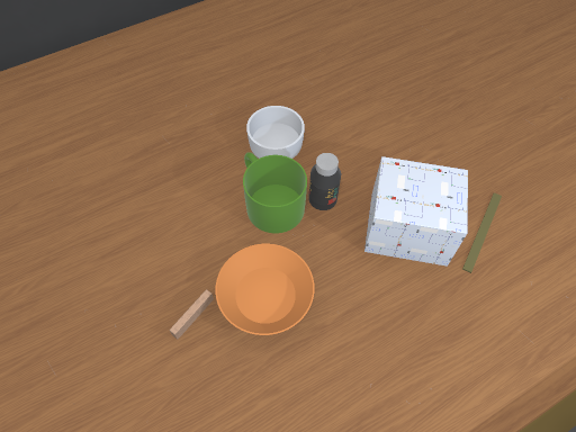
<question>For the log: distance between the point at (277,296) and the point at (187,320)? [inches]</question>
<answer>4.8 inches</answer>
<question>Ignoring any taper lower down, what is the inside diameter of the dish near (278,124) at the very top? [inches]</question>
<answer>3.2 inches</answer>
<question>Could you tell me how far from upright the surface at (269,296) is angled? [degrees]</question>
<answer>90 deg</answer>
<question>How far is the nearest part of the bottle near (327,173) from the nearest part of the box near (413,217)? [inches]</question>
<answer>2.0 inches</answer>
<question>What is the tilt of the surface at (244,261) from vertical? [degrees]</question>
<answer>42 deg</answer>
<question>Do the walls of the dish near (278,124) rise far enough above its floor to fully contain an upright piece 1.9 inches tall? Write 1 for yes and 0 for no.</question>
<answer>0</answer>
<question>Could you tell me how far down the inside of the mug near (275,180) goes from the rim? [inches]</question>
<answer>2.7 inches</answer>
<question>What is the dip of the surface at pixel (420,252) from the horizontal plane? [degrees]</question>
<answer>90 deg</answer>
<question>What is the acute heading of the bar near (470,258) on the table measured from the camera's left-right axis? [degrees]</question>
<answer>61 deg</answer>
